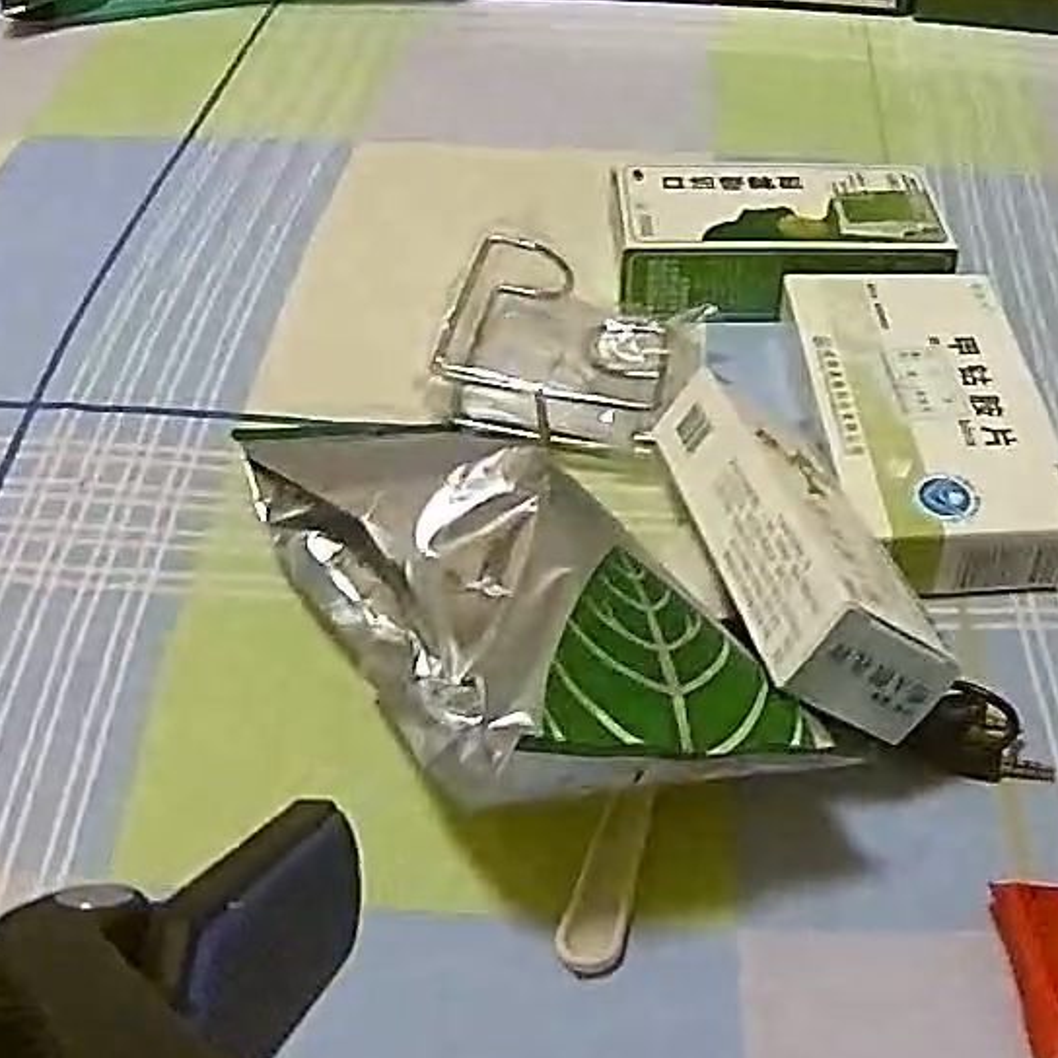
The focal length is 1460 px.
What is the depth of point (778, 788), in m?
0.351
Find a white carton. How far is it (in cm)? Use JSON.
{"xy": [948, 454], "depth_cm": 41.6}
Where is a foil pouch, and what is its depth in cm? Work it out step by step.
Pixel: (504, 621)
Edges: (404, 742), (619, 528)
Span in pixels = sqrt((619 - 404)^2 + (742 - 528)^2) = 303 px
Real span: about 6.9 cm
Distance from the camera = focal length * real span / span in pixels = 1460 * 6.9 / 303 = 33.2 cm
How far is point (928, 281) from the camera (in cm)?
47.6
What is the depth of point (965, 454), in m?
0.417
